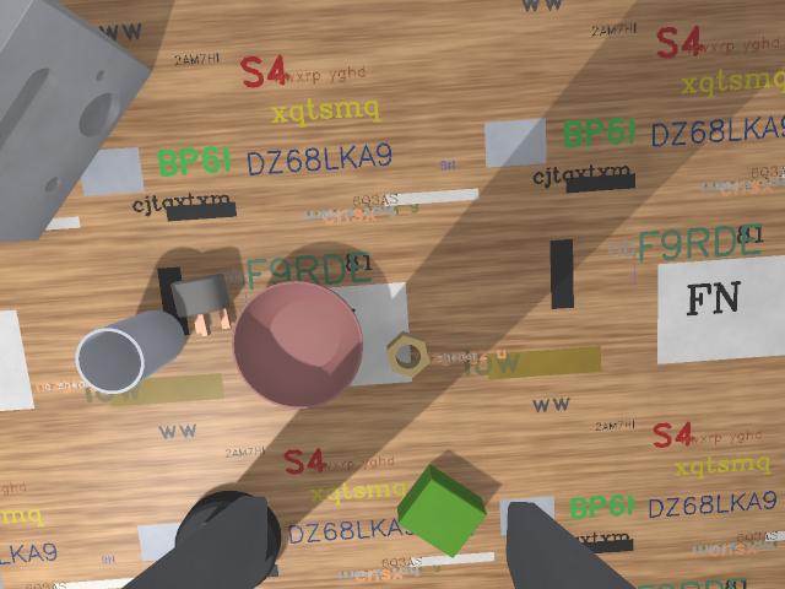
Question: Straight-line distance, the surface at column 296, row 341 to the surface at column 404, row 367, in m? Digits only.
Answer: 0.094

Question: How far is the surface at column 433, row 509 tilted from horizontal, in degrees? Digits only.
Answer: 0

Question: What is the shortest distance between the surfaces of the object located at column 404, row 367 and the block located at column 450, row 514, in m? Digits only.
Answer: 0.087

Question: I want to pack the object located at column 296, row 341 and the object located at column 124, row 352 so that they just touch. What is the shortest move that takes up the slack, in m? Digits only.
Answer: 0.052

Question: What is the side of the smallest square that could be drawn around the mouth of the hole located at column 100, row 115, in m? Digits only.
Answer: 0.039

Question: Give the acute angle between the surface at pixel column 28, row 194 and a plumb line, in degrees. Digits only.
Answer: 0

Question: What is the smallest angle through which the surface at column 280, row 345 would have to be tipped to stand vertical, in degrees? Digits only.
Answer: 90

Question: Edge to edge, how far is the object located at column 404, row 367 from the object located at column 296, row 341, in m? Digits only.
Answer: 0.023

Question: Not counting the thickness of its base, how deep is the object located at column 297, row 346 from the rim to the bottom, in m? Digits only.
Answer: 0.035

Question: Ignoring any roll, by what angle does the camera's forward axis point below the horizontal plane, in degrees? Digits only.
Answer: 81

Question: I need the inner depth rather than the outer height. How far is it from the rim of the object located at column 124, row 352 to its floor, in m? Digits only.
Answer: 0.069

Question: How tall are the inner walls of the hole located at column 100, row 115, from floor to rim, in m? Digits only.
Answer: 0.014

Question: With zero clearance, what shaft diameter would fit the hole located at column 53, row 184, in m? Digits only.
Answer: 0.014

